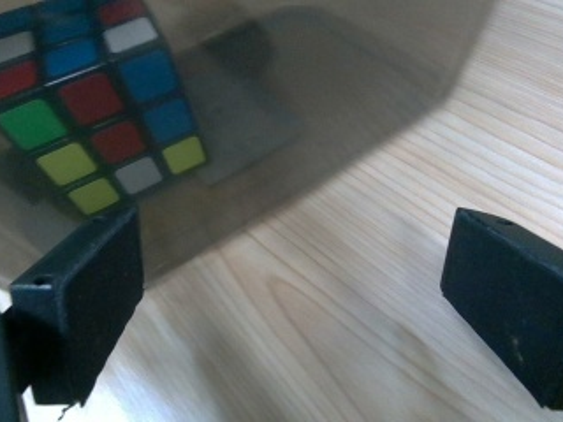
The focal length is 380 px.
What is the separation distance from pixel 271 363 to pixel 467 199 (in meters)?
0.09

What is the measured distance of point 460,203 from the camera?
5.67 inches

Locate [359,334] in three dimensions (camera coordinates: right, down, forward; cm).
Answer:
(2.4, 3.8, 11.9)

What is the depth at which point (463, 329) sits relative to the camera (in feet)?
0.39

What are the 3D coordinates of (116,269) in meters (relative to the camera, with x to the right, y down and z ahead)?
(-0.035, 0.012, 0.078)

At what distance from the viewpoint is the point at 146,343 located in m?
0.12

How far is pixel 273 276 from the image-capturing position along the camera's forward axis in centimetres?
13.2

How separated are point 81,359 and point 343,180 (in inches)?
4.49

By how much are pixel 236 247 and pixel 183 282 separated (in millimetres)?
23

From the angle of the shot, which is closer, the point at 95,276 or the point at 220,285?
the point at 95,276

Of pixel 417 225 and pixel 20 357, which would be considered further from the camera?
pixel 417 225

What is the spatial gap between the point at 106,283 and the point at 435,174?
12.6 centimetres

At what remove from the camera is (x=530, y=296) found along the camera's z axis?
0.07m

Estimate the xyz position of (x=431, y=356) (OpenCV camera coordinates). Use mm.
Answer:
(44, 42, 114)

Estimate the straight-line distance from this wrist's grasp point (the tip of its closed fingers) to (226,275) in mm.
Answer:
33

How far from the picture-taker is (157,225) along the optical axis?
0.12 m

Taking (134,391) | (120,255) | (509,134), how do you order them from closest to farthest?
(120,255)
(134,391)
(509,134)

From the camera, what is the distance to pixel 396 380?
111 millimetres

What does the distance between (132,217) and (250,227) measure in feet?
0.20

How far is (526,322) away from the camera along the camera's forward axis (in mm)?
73

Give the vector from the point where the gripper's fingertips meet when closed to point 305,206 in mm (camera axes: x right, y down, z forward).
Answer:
(8, -8, 35)

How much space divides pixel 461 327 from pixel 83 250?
10.7 cm

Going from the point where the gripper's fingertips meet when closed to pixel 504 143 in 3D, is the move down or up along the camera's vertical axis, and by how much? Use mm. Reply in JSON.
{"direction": "up", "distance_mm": 34}

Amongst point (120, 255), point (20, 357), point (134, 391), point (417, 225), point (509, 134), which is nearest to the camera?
point (20, 357)

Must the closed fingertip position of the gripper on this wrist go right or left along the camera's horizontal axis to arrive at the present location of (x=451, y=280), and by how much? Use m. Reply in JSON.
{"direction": "right", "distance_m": 0.040}

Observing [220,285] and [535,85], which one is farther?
[535,85]

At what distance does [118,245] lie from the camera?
7.9cm
